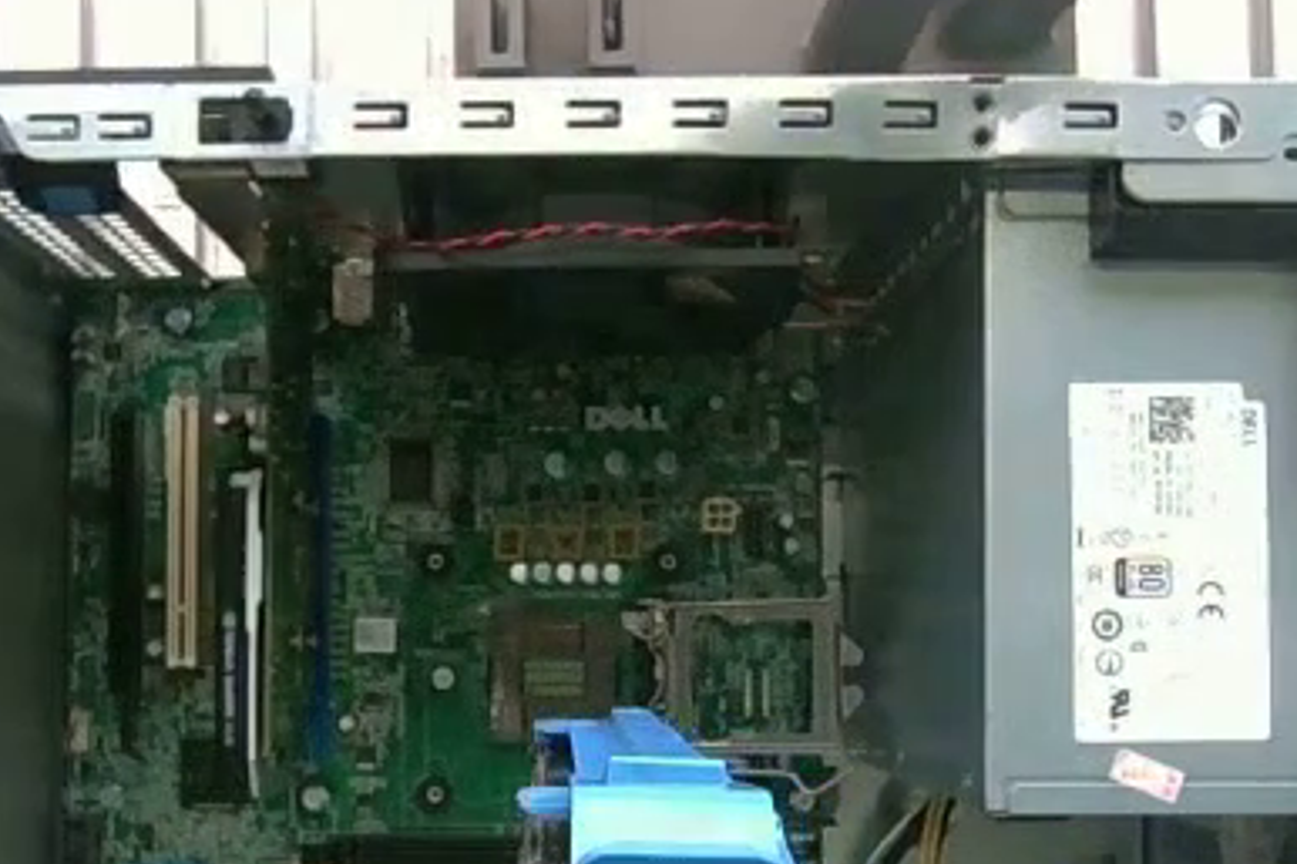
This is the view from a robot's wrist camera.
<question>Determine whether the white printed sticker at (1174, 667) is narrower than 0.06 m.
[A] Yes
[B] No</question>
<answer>[A]</answer>
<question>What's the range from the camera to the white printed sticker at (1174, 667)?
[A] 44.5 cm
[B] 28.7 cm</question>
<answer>[B]</answer>
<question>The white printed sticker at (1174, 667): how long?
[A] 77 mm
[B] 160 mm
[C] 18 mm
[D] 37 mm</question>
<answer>[A]</answer>
